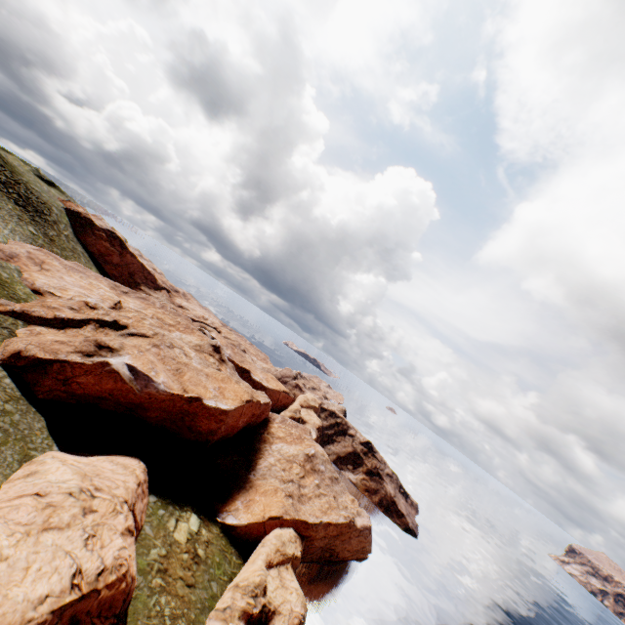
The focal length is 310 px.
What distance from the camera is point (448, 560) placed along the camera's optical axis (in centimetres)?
7100

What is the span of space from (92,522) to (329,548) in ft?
108

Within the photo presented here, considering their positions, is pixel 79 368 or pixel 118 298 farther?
pixel 118 298

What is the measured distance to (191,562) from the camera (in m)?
27.8

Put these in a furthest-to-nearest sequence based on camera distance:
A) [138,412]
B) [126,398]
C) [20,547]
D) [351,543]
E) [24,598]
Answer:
[351,543]
[138,412]
[126,398]
[20,547]
[24,598]

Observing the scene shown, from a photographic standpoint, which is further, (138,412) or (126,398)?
(138,412)

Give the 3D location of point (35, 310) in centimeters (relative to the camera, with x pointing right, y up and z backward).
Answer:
(-2929, 26, -3306)

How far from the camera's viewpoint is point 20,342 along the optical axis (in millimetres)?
28703

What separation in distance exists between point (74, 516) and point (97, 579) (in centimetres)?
414

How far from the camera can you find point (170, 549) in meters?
27.1

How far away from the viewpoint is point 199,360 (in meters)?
49.6

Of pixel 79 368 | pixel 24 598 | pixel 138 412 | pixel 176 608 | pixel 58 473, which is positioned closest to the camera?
pixel 24 598

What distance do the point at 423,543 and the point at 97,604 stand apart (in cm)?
7422

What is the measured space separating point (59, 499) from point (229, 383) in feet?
90.9

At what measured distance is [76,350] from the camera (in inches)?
1190

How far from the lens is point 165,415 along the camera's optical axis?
123ft

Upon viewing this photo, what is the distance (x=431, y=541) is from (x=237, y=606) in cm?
6651

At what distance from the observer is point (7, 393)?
82.5 feet

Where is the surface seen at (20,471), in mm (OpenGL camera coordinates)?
(-19997, -10886, -21438)

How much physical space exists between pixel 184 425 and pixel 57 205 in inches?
2022

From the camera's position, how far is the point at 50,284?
3922 centimetres

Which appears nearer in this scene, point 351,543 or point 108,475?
point 108,475

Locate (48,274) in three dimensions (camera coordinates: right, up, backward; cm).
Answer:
(-3513, 500, -4156)
